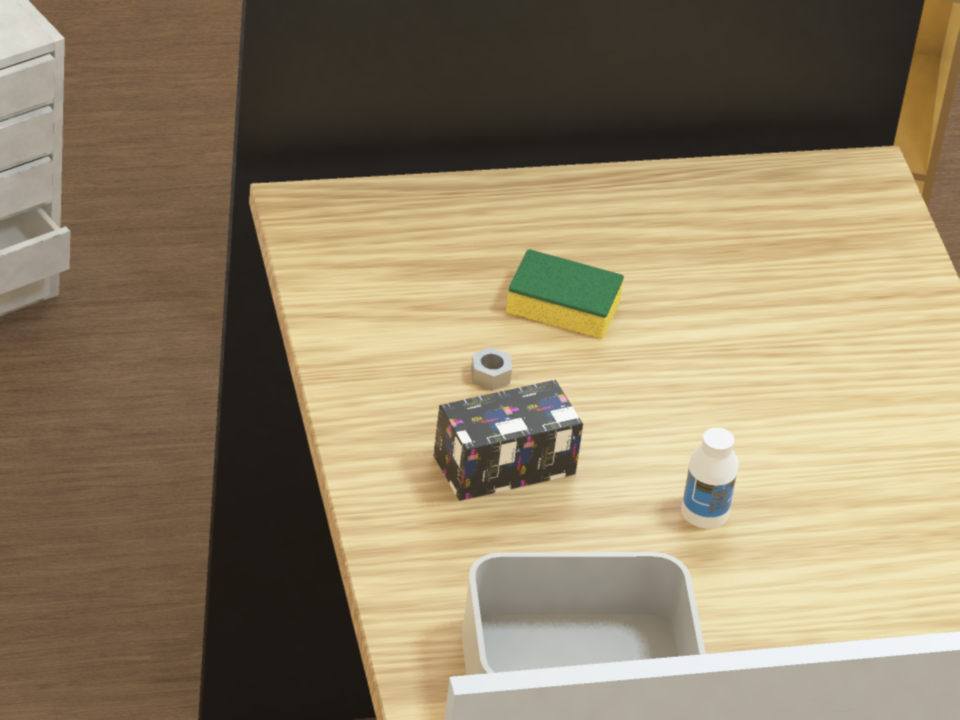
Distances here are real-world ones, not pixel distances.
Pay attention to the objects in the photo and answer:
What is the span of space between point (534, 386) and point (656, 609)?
0.274 metres

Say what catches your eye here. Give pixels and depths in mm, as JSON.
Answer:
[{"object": "bottle", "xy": [710, 480], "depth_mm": 3560}, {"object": "box", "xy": [507, 439], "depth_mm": 3568}]

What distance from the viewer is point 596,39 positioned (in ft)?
12.947

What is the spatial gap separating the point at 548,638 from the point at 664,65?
2.608 feet

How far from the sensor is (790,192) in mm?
4007

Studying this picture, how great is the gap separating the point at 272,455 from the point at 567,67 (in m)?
0.622

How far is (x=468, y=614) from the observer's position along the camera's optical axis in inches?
134.40

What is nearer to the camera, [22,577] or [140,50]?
[22,577]

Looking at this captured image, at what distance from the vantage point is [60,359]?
16.583ft

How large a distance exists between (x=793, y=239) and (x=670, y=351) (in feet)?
0.791

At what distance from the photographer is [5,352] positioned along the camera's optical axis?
505.5cm

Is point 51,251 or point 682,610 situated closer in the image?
point 682,610

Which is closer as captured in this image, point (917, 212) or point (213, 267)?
point (917, 212)

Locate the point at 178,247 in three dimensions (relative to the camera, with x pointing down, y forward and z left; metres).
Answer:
(-0.161, 5.253, 0.432)

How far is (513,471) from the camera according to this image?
3.601 m

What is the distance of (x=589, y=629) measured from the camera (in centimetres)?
348.1

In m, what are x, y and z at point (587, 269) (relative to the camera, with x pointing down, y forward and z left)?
(-0.094, 3.824, -0.112)

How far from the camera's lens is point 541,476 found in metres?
3.623
